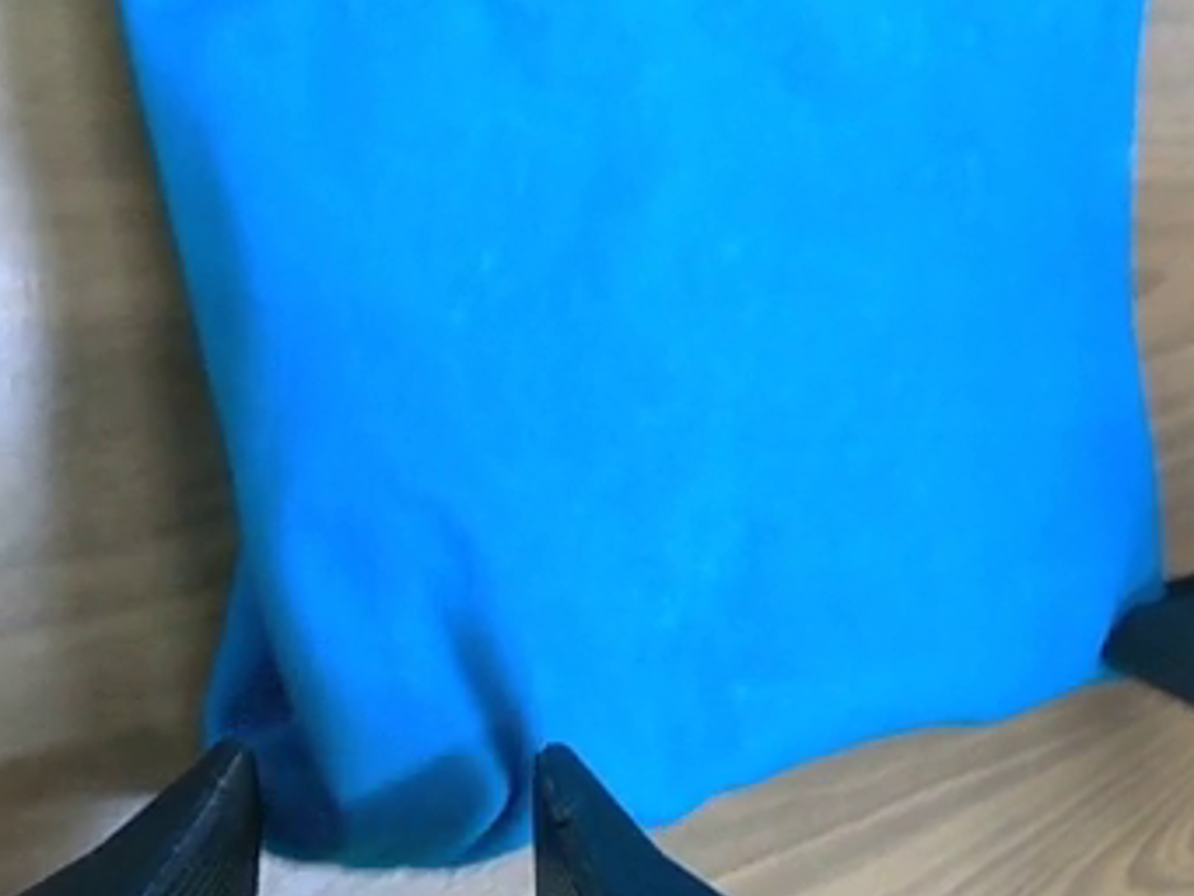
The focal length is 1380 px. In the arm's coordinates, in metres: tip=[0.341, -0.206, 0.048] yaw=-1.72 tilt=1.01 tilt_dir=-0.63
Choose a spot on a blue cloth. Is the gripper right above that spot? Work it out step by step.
Blue cloth: pixel (642, 113)
Spot straight below the gripper: (348, 769)
Error right in the picture ≈ 0.052 m
Error up in the picture ≈ 0.086 m
Picture right, in the arm's axes = (cos(yaw), sin(yaw)) = (cos(-1.72), sin(-1.72)) = (-0.149, -0.989)
Picture up, in the arm's axes = (-sin(yaw), cos(yaw)) = (0.989, -0.149)
Move = error right × picture right + error up × picture up = 0.052 × (-0.149, -0.989) + 0.086 × (0.989, -0.149) = (0.077, -0.064) m
New position = tip + move = (0.341, -0.206) + (0.077, -0.064) = (0.418, -0.270) m
Distance to move = √(0.077² + (-0.064)²) = 0.100 m
Lined up (within 0.02 m)? 0.100 ≥ 0.02, so no
